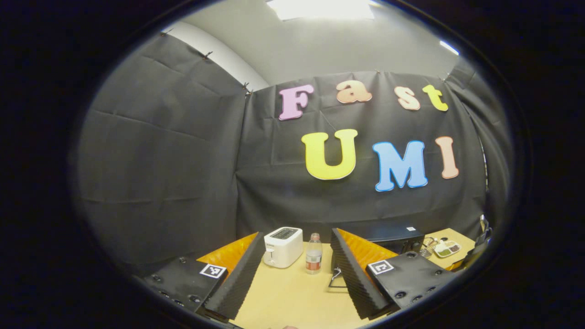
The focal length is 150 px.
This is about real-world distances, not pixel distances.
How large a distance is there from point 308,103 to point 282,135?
1.192 feet

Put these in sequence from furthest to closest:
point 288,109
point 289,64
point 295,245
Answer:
1. point 289,64
2. point 288,109
3. point 295,245

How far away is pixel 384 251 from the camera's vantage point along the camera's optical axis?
0.080m

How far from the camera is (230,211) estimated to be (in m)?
0.923

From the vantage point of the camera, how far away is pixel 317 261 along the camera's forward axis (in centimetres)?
45.6

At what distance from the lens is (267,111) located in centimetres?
118.0

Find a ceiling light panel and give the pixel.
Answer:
[320,8]

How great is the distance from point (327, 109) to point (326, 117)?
3.44 inches

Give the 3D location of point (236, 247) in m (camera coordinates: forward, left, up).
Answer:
(0.106, 0.051, -0.083)

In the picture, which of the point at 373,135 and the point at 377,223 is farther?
the point at 373,135

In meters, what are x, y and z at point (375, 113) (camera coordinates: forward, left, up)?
(0.816, -0.557, 0.410)

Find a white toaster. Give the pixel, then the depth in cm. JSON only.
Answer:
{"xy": [283, 246], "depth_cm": 51.6}

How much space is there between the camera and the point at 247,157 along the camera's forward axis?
106.0 centimetres

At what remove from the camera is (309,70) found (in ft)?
6.911

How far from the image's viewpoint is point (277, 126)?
109.3 cm

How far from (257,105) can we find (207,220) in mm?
1173

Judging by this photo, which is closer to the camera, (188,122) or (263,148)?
(188,122)

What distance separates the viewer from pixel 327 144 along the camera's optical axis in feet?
2.946

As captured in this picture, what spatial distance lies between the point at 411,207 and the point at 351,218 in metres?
0.385
